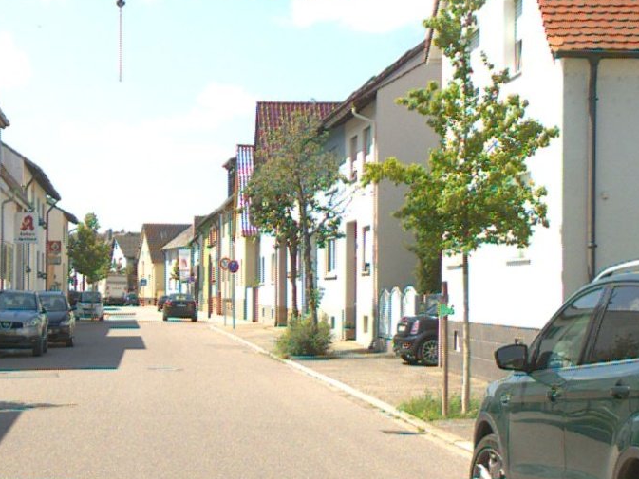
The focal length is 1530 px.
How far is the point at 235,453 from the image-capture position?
49.6ft

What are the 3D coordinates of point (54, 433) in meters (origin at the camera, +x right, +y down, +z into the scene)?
(-2.91, 2.04, 16.61)

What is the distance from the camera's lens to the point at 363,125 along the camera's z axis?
148ft

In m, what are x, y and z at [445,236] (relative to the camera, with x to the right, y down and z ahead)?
(1.68, -0.03, 20.90)

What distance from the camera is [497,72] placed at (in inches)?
1034

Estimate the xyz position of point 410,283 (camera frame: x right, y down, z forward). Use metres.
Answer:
(2.47, 1.15, 42.43)

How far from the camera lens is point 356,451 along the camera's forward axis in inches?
622

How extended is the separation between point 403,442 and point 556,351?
26.3 feet

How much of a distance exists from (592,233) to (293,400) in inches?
193

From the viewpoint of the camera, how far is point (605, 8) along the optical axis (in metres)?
22.7

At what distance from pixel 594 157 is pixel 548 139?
2.08 m

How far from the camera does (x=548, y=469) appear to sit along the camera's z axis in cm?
887

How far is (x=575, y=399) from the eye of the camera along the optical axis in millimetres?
8652

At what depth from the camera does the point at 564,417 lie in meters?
8.58

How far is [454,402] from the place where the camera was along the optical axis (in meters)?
21.7

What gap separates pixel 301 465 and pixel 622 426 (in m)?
6.94

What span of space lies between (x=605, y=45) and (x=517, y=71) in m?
3.71

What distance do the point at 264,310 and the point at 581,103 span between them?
5502cm
